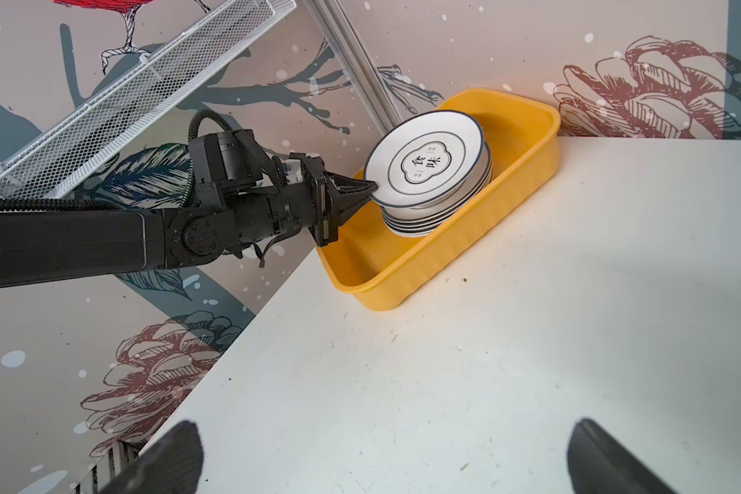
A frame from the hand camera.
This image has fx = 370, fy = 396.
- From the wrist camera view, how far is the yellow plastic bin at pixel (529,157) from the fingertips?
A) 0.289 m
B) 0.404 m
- B) 0.404 m
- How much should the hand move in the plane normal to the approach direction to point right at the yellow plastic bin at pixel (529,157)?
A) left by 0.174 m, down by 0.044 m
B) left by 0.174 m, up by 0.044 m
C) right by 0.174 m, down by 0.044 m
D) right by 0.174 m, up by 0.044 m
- C) right by 0.174 m, down by 0.044 m
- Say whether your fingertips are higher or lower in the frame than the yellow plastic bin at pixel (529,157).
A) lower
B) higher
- A) lower
